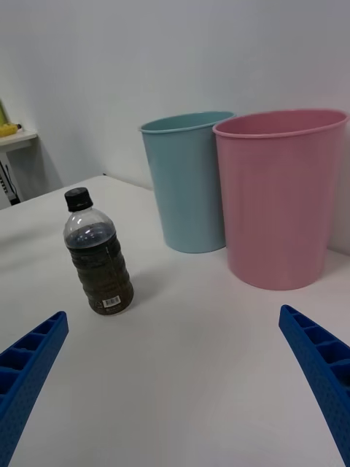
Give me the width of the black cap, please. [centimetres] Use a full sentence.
A grasp on the black cap requires a jaw opening of about 2.8 centimetres.
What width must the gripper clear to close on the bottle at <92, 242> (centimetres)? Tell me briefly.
For the bottle at <92, 242>, the width is 6.3 centimetres.
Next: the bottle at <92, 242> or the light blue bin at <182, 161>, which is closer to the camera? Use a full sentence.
Of the bottle at <92, 242> and the light blue bin at <182, 161>, nearest the camera position is the bottle.
